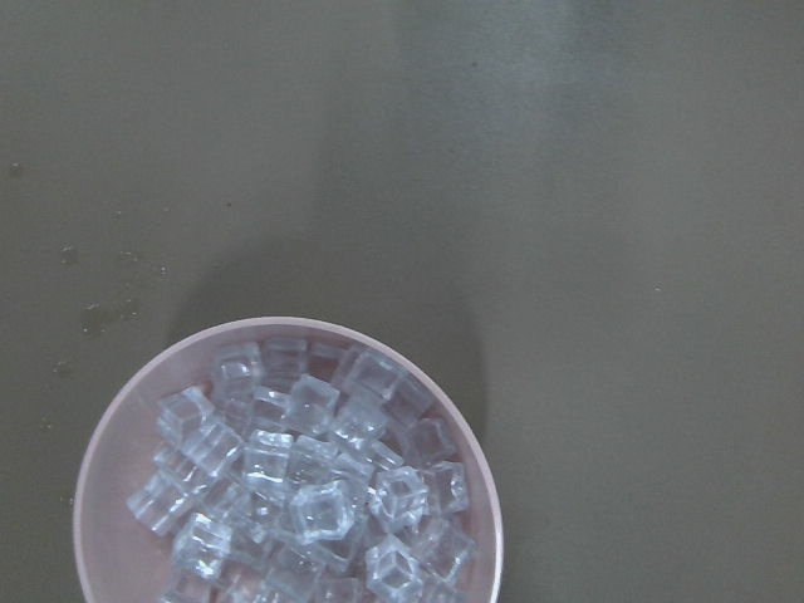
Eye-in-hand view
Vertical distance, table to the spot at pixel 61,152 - 0.0 cm.
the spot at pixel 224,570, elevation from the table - 5.9 cm.
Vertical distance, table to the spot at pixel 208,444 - 5.9 cm.
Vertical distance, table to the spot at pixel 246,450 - 5.9 cm.
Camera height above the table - 35.5 cm.
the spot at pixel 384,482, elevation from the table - 5.6 cm.
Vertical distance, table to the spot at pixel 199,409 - 5.6 cm.
